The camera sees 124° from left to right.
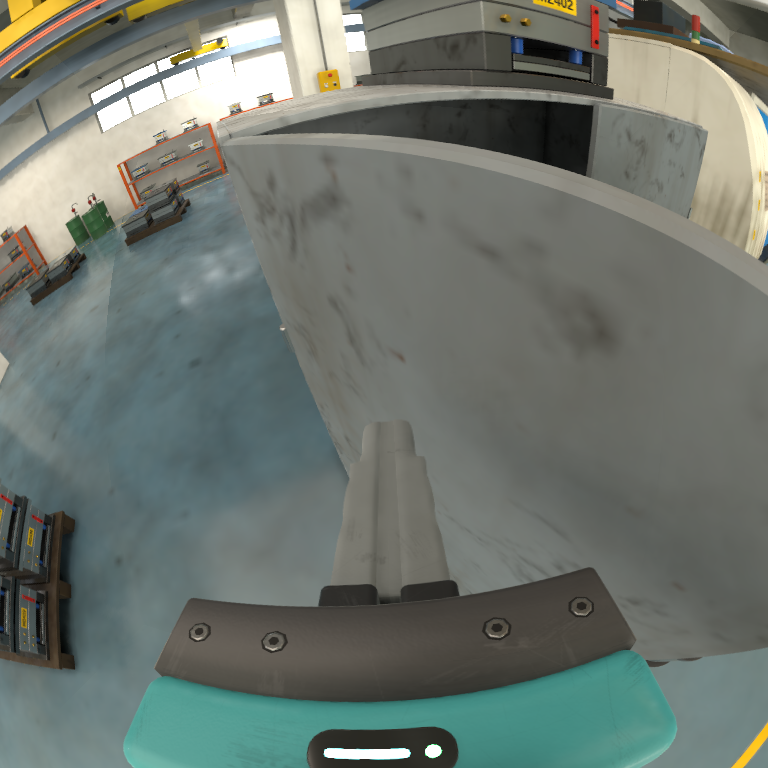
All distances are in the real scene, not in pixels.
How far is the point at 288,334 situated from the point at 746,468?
41.5cm

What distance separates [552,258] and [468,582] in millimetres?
498

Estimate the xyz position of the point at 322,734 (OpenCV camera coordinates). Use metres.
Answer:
(-0.008, 0.046, 0.030)

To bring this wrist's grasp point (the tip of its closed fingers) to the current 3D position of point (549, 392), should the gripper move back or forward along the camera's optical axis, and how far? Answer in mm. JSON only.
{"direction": "back", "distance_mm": 35}

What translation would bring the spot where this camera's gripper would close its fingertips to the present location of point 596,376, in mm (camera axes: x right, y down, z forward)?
(71, -28, -59)

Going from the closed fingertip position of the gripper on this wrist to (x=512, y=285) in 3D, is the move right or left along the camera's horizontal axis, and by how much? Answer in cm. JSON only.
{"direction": "right", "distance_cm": 4.3}

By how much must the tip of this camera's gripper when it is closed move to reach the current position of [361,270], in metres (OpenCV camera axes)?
(-0.015, -0.088, 0.025)

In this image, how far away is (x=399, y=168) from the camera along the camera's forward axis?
0.121 meters

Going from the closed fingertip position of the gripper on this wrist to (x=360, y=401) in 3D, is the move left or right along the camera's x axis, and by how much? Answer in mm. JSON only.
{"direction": "left", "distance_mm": 24}

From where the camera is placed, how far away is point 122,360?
2.278 meters

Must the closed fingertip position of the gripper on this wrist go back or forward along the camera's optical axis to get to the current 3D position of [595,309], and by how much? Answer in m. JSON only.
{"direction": "back", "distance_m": 0.073}

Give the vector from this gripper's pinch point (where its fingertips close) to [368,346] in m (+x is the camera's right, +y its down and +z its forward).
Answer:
(-0.013, -0.051, 0.079)

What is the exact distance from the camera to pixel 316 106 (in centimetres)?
27.5

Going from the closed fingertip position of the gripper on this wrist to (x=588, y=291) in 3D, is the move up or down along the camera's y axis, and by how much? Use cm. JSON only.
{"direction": "up", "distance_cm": 5.3}

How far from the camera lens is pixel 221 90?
16.831 feet

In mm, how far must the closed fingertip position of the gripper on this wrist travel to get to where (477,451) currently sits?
71

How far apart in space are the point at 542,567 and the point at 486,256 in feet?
0.765

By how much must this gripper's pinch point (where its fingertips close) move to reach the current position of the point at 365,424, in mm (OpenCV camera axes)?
(-22, 17, 202)

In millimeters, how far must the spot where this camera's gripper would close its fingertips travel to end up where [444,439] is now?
81

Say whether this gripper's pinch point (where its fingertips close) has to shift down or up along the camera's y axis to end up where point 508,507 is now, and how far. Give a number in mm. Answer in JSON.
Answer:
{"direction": "down", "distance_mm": 58}
